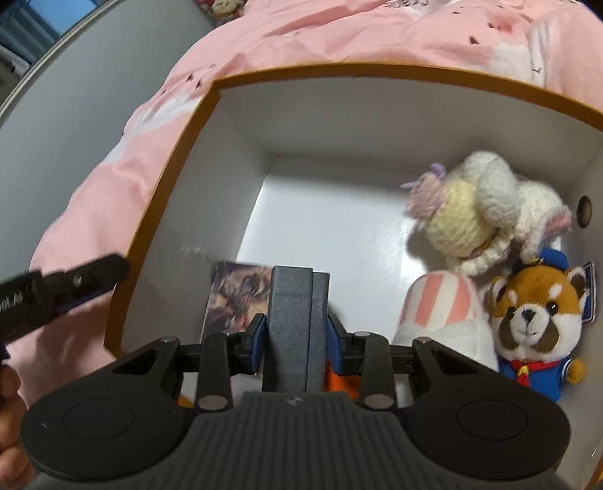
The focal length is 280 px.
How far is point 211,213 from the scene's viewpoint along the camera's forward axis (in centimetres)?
23.2

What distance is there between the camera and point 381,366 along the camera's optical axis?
0.073 metres

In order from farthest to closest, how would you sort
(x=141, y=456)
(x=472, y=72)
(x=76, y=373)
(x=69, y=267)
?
(x=69, y=267), (x=76, y=373), (x=472, y=72), (x=141, y=456)

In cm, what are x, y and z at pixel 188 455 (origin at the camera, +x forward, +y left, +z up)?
(3.7, 1.9, -3.6)

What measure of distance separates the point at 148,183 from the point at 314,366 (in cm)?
23.6

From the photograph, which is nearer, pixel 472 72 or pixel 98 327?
pixel 472 72

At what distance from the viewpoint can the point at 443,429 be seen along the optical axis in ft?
0.139

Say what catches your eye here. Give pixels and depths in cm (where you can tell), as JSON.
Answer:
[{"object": "picture card", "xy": [237, 297], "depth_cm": 23.4}, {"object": "orange-rimmed white box", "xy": [177, 169], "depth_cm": 18.9}, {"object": "red panda plush", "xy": [535, 313]}, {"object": "crocheted doll", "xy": [478, 214], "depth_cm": 14.6}, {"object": "pink-striped plush", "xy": [444, 305], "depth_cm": 14.0}, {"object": "grey case", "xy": [297, 320], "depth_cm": 13.1}]

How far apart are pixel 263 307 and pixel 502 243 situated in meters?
0.183

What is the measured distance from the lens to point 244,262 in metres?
0.266

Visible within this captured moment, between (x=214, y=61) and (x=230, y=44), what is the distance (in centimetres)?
5.7

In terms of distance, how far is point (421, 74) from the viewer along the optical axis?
133 millimetres

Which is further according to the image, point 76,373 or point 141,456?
point 76,373

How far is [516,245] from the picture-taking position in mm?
146

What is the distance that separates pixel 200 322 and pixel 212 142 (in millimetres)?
158

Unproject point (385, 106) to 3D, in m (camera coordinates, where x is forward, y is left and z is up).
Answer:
(0.174, -0.063, 0.103)

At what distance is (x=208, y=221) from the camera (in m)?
0.230

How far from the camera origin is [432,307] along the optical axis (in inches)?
5.62
